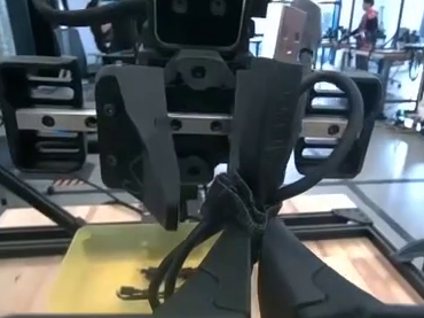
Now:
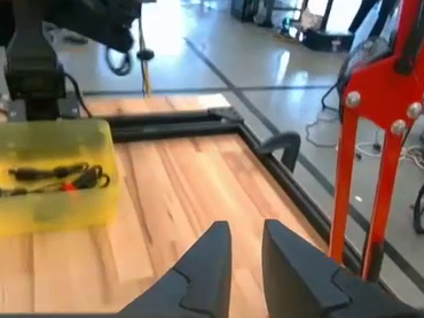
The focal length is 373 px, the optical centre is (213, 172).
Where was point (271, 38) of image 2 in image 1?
[384, 130]
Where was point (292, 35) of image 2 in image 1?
[408, 125]
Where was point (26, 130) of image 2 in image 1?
[157, 230]
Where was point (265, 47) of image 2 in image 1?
[378, 140]
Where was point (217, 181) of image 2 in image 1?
hidden
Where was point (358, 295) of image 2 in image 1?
on the gripper
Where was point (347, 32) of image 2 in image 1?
out of view
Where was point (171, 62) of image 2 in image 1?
hidden
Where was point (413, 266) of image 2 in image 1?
out of view
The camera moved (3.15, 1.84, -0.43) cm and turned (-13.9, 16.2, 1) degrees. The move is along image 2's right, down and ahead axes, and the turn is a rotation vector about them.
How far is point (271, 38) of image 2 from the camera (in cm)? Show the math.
In image 1: (384, 130)
Lens distortion: small
Corrected for the turn = (384, 130) rotated by (13.9, -16.2, -1) degrees = (272, 39)
Disparity in x = 272 - 271 = 1 px, too small to triangulate
Estimated depth ≈ 451.5 cm
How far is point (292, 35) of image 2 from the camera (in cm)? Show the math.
In image 1: (408, 125)
Lens distortion: small
Corrected for the turn = (408, 125) rotated by (13.9, -16.2, -1) degrees = (294, 35)
Disparity in x = 294 - 292 = 2 px, too small to triangulate
Estimated depth ≈ 460.8 cm
